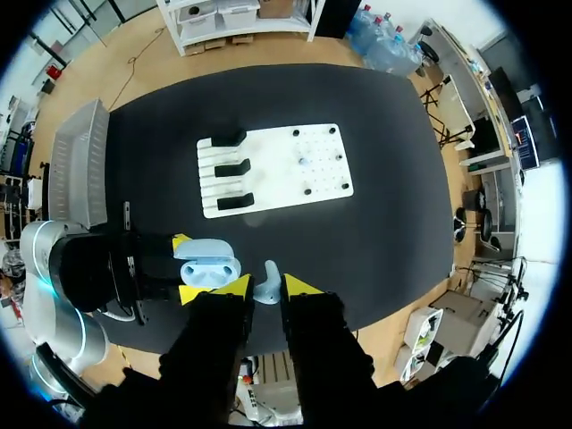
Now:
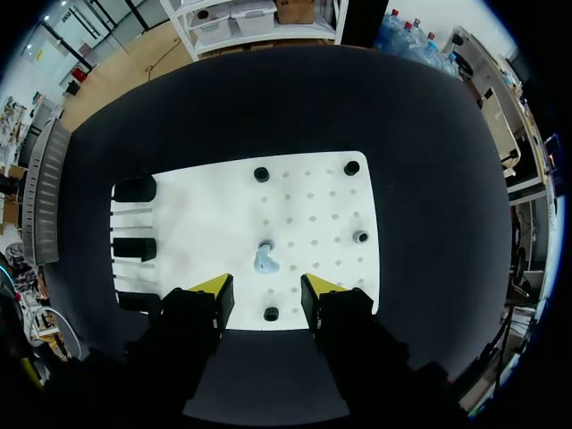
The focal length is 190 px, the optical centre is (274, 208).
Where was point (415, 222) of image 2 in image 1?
[364, 154]
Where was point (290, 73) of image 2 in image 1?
[299, 84]
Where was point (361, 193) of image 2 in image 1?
[337, 141]
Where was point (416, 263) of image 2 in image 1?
[368, 173]
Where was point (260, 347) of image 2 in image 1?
[302, 216]
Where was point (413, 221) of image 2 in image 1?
[363, 153]
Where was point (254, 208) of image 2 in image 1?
[294, 147]
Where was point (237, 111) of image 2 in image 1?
[276, 104]
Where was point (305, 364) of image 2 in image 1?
[325, 226]
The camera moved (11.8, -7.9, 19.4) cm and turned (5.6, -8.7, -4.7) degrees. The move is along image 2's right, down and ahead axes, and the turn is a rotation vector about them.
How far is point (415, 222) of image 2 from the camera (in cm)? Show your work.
Same point in image 1: (364, 154)
Lens distortion: too large to triangulate
Depth by eye ≈ 15.4 cm
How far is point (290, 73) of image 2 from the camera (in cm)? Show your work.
Same point in image 1: (299, 84)
Lens distortion: too large to triangulate
Depth by eye ≈ 18.6 cm
